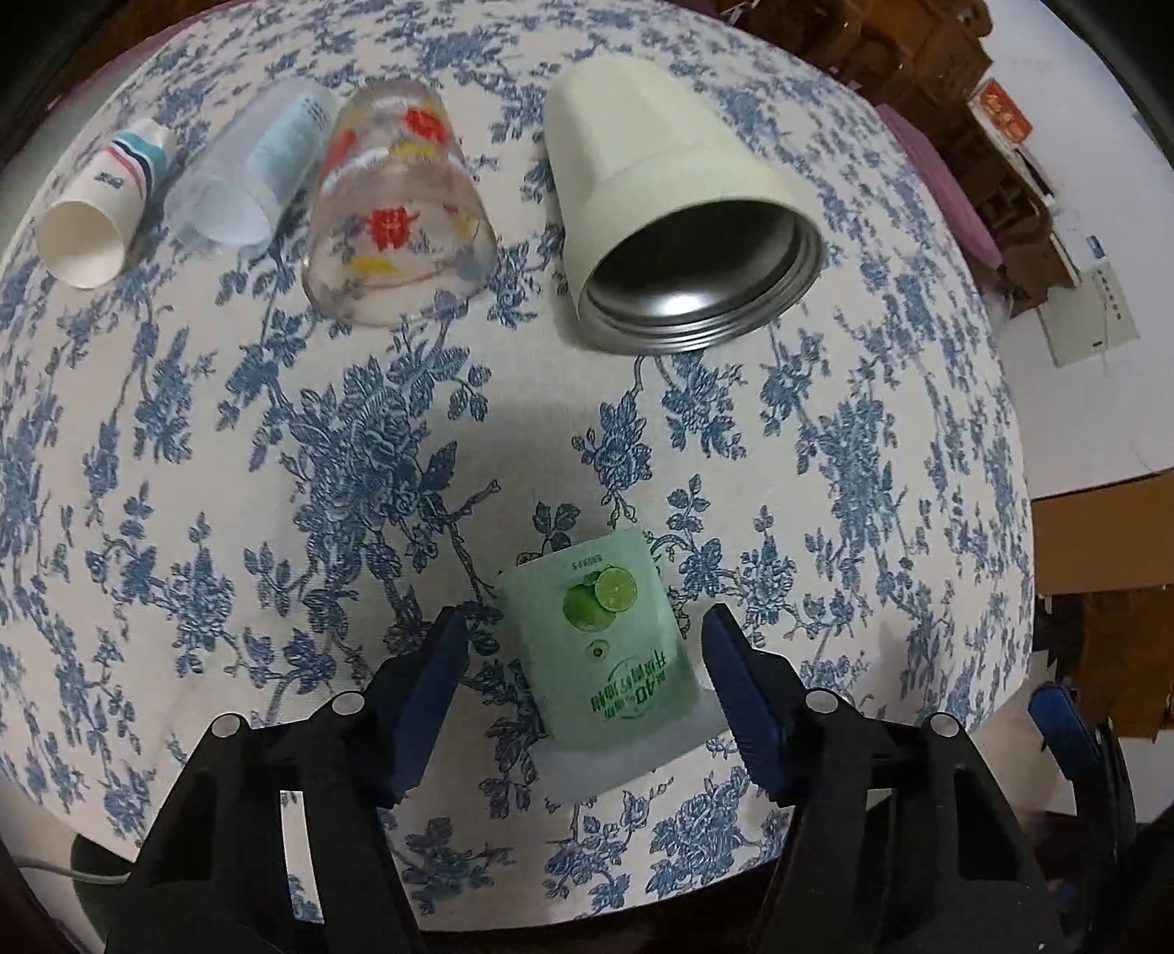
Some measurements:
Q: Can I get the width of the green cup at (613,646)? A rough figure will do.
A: 4 centimeters
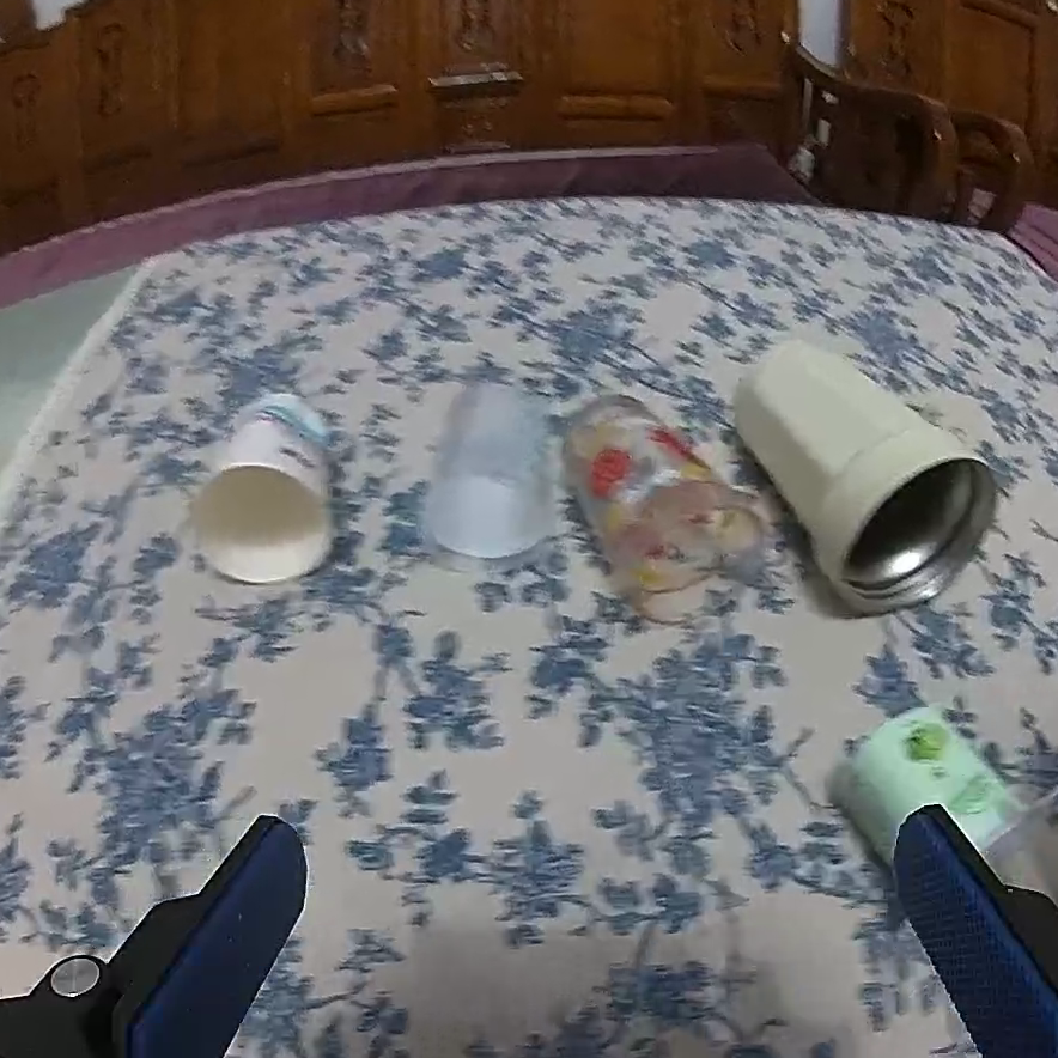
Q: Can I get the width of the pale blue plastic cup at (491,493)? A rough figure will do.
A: 6 centimeters
